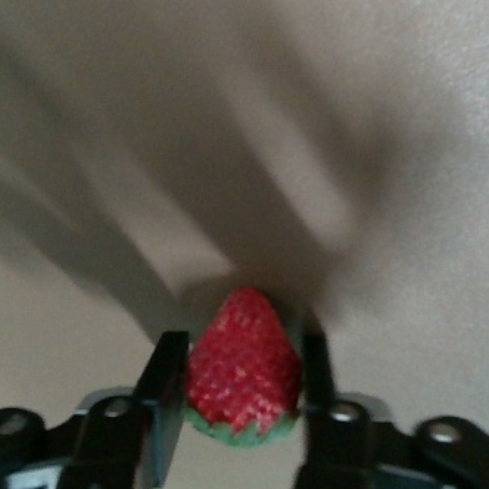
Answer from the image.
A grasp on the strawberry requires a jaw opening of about 0.028 m.
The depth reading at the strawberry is 0.135 m.
